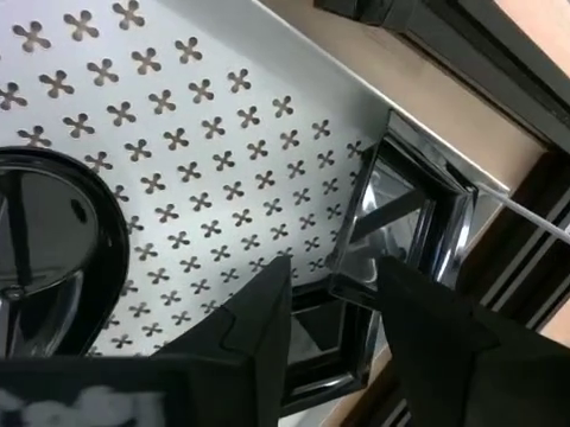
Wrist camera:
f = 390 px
how to center the jaws on the rounded plate at pixel (17, 261)? left or right, up or down, how much
I need it in mm. Use a full sentence.
Answer: To point right at the rounded plate at pixel (17, 261), I need to shift 88 mm to the left and 7 mm up.
Would you need to slide right to line up with the glossy square plate at pixel (397, 225)? (yes/no)
Answer: Yes
What's the camera's distance to the rounded plate at pixel (17, 261)? I need it in mm. Use a full sentence.
Answer: The distance from the camera to the rounded plate at pixel (17, 261) is 102 mm.
Checking: how far is the glossy square plate at pixel (397, 225) from my camera right now? I need it in mm. Use a full sentence.
Answer: The glossy square plate at pixel (397, 225) lies at roughly 152 mm from the camera.
